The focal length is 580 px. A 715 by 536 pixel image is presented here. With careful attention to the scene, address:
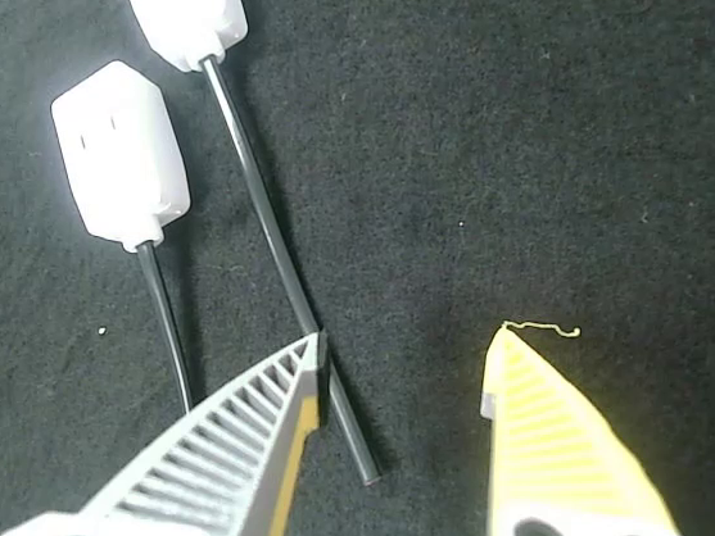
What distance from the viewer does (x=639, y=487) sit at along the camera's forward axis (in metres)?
0.08

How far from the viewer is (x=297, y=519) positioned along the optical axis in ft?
0.50

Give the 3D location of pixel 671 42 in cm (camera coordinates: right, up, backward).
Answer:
(7.9, 5.7, -14.7)

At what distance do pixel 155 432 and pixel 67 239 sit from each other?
0.241 ft

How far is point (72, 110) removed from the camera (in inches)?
6.99

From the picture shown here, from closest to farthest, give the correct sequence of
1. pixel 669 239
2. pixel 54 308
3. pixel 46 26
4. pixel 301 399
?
pixel 301 399
pixel 669 239
pixel 54 308
pixel 46 26

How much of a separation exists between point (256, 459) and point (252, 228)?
0.09 meters

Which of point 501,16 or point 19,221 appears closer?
point 501,16

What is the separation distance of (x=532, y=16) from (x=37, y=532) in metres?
0.16

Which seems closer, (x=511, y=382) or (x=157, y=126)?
(x=511, y=382)

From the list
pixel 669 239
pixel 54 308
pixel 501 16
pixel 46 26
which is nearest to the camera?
pixel 669 239

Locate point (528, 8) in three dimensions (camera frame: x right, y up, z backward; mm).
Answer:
(47, 71, -160)

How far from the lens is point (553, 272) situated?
145mm

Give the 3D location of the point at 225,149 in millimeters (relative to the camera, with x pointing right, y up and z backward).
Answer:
(-41, 37, -182)

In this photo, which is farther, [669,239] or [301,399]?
[669,239]

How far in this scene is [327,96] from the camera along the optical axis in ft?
0.57

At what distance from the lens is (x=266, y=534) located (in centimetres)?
8.8

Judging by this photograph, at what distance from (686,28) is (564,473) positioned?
11.9 centimetres

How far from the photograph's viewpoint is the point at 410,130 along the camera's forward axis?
0.537 feet

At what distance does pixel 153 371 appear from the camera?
0.571 feet

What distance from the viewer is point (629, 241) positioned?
0.462 ft

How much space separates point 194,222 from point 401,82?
7.5 cm
